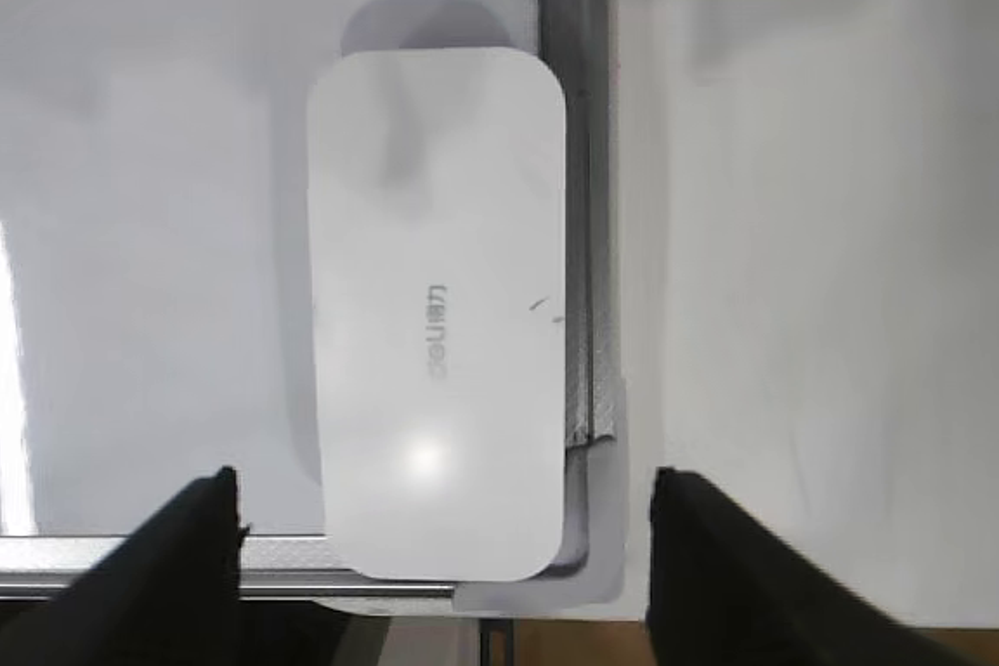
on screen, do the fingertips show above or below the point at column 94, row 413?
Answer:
Below
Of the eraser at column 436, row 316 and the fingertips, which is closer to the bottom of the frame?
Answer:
The fingertips
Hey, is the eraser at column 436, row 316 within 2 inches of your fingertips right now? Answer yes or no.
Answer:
No
